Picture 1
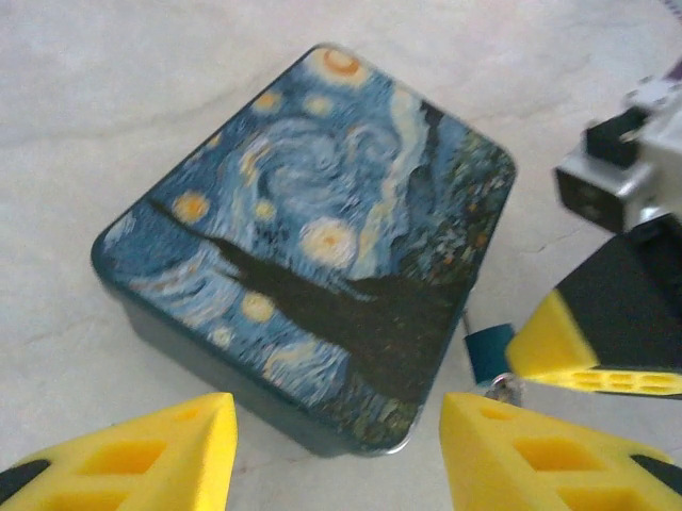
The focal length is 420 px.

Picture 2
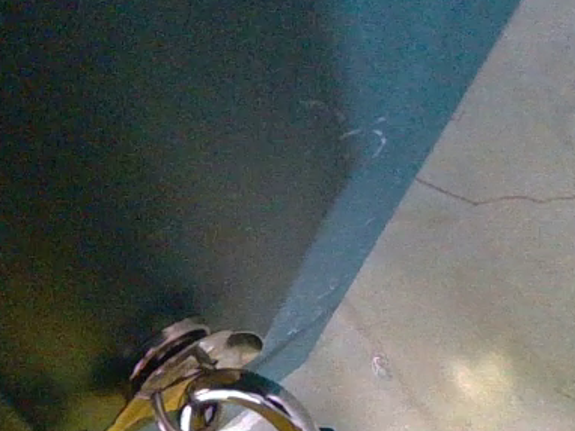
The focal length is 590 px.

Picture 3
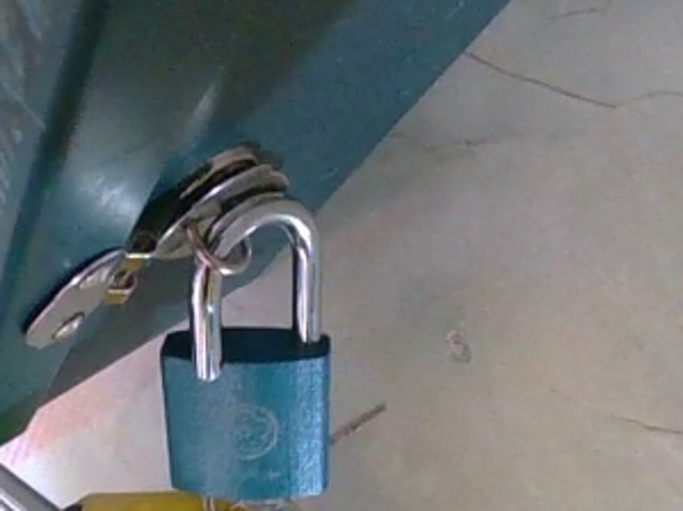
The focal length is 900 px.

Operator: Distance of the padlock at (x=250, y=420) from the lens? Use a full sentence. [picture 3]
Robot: The range from the camera to the padlock at (x=250, y=420) is 12.7 cm.
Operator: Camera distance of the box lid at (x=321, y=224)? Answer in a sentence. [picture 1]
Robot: The distance between the camera and the box lid at (x=321, y=224) comes out to 17.3 cm.
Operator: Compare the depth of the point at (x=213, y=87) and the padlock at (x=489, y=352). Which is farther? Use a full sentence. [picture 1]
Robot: Seen from the camera, of the point at (x=213, y=87) and the padlock at (x=489, y=352) the further one is the point at (x=213, y=87).
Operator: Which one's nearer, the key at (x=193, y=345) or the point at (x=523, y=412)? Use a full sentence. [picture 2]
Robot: For the key at (x=193, y=345) versus the point at (x=523, y=412), closer to the camera is the key at (x=193, y=345).
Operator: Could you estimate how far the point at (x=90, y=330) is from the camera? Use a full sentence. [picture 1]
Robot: From the lens, the point at (x=90, y=330) is about 19.9 cm away.
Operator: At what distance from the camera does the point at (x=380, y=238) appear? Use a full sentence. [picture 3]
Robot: The distance between the lens and the point at (x=380, y=238) is 16.1 cm.
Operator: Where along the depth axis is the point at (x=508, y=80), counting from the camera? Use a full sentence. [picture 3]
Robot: The picture puts the point at (x=508, y=80) at a depth of 12.7 cm.
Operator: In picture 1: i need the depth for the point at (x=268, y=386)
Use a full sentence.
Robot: Seen from the camera, the point at (x=268, y=386) lies at a depth of 13.7 cm.
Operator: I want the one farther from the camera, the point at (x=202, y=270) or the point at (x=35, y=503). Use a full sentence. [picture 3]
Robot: Of the point at (x=202, y=270) and the point at (x=35, y=503), the one with the larger depth is the point at (x=35, y=503).
